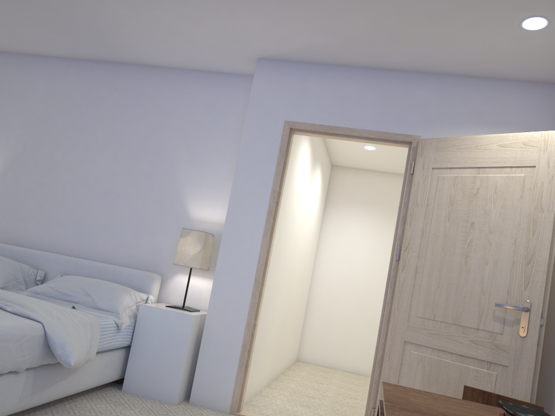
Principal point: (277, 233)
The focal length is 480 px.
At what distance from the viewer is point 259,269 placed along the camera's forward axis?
331 centimetres

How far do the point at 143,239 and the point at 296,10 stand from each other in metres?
2.07

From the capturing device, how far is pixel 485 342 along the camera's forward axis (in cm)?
265

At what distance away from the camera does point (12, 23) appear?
3706 millimetres

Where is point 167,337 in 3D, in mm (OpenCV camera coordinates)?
(-748, 702, 3256)

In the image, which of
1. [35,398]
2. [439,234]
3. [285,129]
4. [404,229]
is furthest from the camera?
[285,129]

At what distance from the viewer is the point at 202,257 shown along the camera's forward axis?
11.4 ft

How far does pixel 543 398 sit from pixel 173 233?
272 cm

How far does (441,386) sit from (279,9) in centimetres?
239

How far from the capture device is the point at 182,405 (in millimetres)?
3208

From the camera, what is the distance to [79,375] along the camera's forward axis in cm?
282

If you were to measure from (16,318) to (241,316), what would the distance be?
1.39 meters

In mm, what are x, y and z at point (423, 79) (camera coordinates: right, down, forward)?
(991, -1048, 3257)

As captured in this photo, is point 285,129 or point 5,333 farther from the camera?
point 285,129

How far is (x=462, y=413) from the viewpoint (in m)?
1.68

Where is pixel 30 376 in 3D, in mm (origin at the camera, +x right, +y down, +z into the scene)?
(-1237, 715, 2400)

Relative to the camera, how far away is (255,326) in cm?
329

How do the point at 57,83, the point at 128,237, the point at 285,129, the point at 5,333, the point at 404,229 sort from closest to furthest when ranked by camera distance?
the point at 5,333, the point at 404,229, the point at 285,129, the point at 128,237, the point at 57,83

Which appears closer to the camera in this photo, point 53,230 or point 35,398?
point 35,398

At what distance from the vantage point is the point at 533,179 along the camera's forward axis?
265 cm

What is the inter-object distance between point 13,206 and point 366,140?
3.01 m

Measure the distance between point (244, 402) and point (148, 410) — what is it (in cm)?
77

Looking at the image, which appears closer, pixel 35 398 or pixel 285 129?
pixel 35 398
